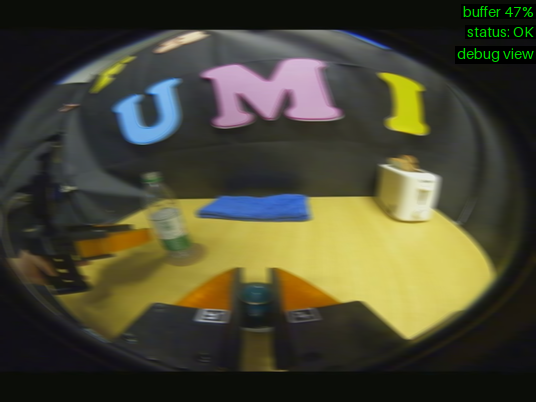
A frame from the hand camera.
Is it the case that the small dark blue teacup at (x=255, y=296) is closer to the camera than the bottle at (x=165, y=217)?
yes
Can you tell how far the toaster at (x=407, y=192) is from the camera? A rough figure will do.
about 377 mm
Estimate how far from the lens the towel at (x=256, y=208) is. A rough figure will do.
about 597 mm
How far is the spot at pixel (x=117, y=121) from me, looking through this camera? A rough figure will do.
about 536 mm
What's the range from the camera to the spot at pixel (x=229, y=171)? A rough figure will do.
about 649 mm
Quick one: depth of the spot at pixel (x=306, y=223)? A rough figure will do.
about 502 mm
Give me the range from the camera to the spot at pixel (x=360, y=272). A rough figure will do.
about 284 mm
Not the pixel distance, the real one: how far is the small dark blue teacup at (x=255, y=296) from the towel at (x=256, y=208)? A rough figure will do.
about 497 mm
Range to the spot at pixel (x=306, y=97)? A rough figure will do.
about 449 mm
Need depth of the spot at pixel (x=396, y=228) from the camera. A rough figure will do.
about 400 mm
